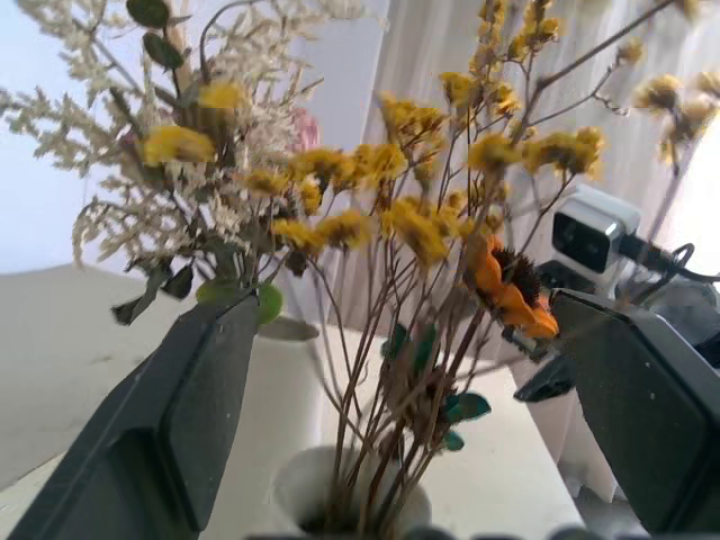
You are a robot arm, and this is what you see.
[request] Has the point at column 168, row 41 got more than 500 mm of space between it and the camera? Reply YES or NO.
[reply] NO
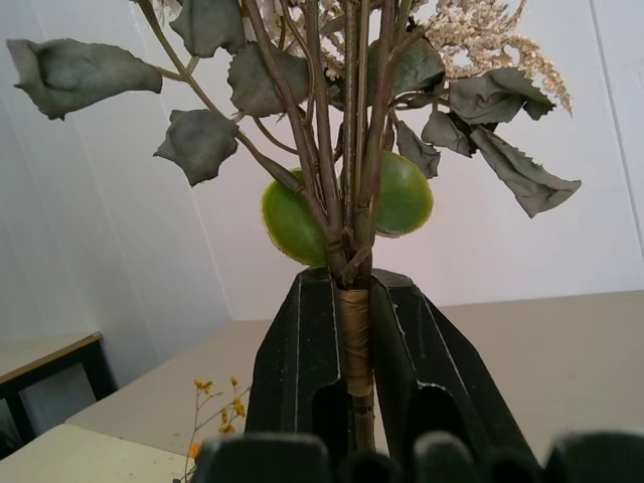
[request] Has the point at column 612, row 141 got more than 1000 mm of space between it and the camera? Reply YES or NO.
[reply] NO
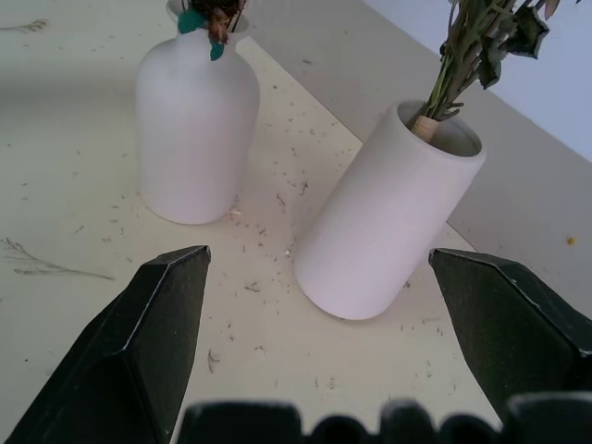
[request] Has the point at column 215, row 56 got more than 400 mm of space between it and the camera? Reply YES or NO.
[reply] NO
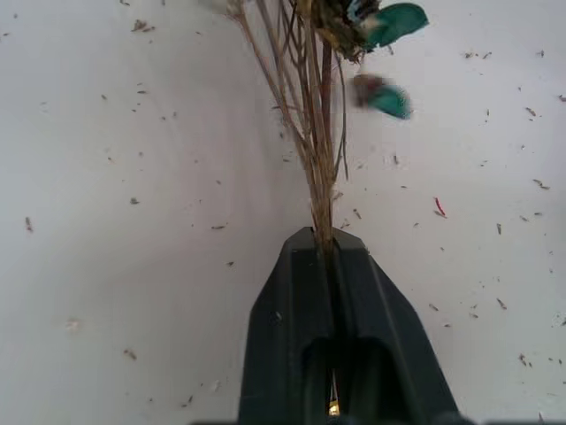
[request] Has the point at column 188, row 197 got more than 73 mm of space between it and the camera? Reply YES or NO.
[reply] YES
